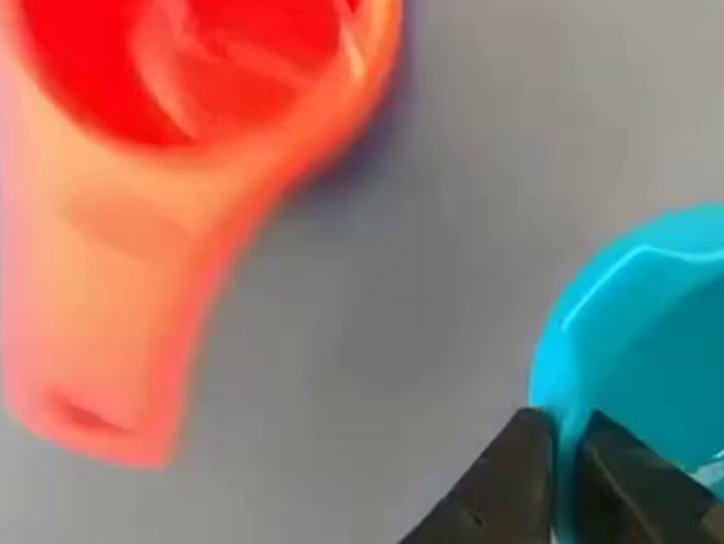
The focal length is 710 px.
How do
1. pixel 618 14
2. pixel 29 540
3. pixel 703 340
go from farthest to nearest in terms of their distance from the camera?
pixel 29 540
pixel 618 14
pixel 703 340

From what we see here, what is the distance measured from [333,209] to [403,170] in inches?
0.98

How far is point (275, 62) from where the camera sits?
7.95 inches

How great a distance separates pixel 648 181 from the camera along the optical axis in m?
0.20

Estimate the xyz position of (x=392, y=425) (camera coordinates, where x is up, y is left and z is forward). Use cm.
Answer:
(-5.0, -1.0, 23.1)

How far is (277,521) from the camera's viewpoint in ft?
0.79

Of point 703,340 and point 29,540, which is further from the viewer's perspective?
point 29,540

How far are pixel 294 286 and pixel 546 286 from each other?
8.0 cm

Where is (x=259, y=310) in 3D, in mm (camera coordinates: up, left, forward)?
(-12, 31, 233)

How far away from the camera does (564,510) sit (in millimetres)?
89

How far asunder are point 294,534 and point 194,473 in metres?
0.04

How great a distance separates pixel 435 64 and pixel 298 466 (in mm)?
136

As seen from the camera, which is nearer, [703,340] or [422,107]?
[703,340]

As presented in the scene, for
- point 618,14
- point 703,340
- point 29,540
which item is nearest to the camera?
point 703,340

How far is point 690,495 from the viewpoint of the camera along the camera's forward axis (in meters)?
0.07

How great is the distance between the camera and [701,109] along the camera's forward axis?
198mm

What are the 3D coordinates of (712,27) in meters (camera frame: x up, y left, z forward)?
(0.072, -0.102, 0.194)

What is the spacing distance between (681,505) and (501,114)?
16.1 centimetres

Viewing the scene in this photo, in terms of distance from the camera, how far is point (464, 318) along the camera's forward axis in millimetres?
222

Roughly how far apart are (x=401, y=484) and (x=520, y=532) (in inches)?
6.87

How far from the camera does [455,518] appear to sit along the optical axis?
6.8 cm

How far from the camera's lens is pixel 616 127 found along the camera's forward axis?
0.20m
